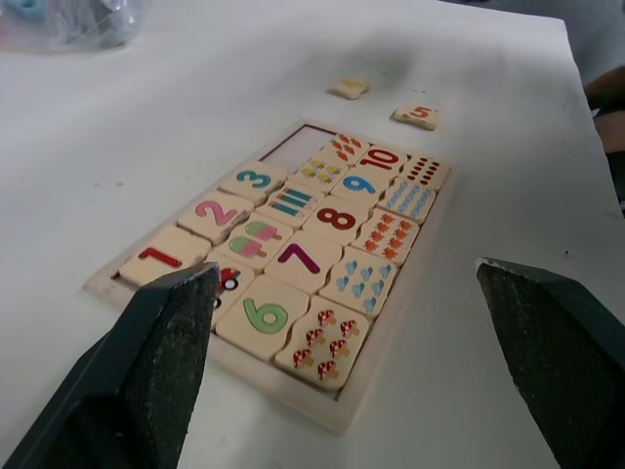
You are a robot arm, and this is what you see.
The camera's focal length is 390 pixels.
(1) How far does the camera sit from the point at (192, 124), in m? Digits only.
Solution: 0.287
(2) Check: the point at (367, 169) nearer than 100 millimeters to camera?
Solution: no
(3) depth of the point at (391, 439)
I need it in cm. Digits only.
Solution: 13.2
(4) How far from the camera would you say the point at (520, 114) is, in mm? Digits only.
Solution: 346
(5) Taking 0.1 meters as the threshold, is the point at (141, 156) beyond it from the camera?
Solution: yes
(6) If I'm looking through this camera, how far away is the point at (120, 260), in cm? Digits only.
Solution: 18.0
